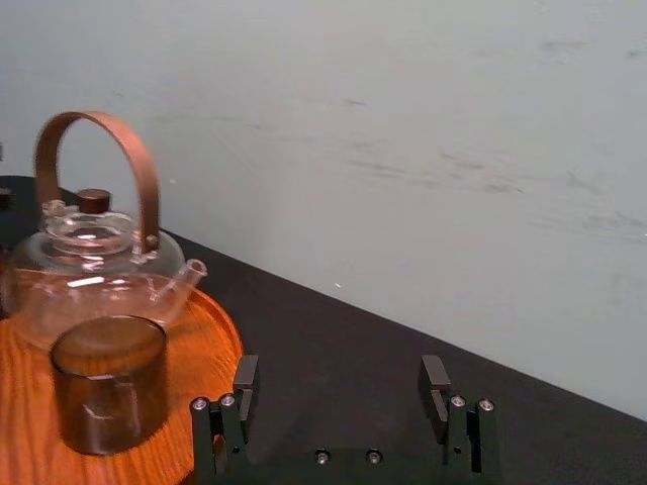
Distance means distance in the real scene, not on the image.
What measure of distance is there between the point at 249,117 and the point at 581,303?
411 mm

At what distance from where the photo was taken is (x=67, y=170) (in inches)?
29.05

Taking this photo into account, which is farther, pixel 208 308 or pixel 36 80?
pixel 36 80

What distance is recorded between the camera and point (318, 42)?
0.42 m

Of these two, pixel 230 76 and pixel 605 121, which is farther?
pixel 230 76

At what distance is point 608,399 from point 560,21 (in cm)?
33.1

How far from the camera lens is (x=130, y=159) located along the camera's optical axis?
11.48 inches

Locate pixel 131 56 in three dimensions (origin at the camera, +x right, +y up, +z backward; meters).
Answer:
(-0.281, 0.280, -0.573)

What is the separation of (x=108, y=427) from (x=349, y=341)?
22.7 cm

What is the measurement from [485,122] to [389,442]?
282 millimetres

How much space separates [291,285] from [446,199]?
21.8 cm

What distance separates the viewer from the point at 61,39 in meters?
0.65

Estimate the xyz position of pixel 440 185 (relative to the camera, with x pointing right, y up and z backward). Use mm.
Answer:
(113, 63, -392)

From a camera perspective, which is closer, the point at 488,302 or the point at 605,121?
the point at 605,121

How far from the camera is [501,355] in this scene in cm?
40.2

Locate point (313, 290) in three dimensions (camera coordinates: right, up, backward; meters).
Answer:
(-0.014, -0.052, -0.500)

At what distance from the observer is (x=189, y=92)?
53.2cm

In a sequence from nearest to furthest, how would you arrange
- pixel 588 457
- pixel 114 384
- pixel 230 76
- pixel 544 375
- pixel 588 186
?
pixel 114 384, pixel 588 457, pixel 588 186, pixel 544 375, pixel 230 76

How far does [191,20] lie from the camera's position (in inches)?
19.72

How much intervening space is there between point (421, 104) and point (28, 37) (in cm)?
72.7

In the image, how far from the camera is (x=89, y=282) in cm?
30.5

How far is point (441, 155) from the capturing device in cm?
38.5

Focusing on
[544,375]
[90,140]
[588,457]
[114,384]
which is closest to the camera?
[114,384]
